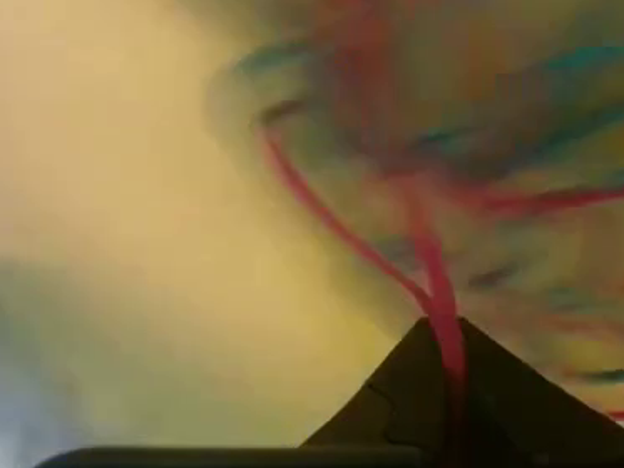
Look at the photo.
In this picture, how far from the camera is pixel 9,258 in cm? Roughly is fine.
22 cm

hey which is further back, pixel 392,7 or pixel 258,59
Pixel 258,59

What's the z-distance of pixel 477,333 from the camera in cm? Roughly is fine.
9 cm

